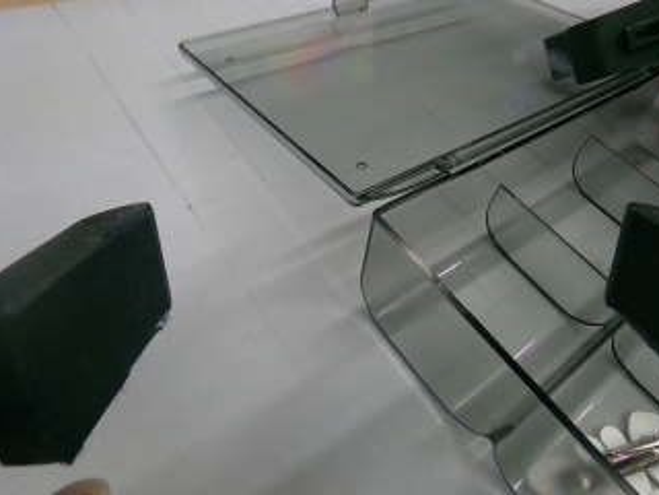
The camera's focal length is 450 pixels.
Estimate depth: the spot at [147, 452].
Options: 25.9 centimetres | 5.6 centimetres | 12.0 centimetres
12.0 centimetres
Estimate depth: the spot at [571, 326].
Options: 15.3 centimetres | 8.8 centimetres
15.3 centimetres
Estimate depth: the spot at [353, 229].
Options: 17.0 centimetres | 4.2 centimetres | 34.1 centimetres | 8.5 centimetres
17.0 centimetres
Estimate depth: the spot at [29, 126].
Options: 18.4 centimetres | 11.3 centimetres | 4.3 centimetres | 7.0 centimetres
18.4 centimetres
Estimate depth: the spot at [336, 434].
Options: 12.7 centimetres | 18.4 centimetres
12.7 centimetres
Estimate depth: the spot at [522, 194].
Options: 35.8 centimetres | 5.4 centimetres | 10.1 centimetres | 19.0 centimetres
19.0 centimetres
